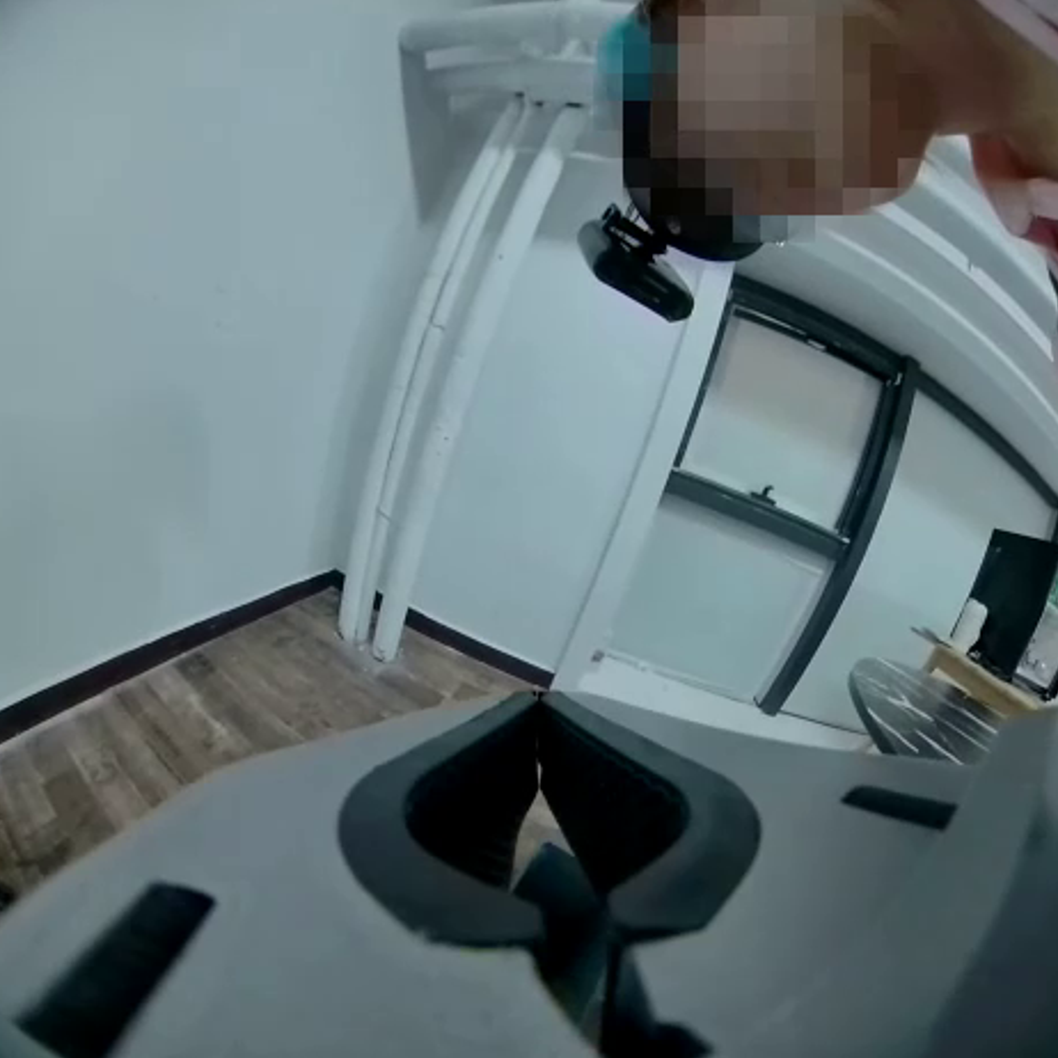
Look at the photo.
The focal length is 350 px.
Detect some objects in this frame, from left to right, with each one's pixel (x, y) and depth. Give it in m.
- white pipe: [447, 301]; 0.873 m
- white pipe: [468, 358]; 0.889 m

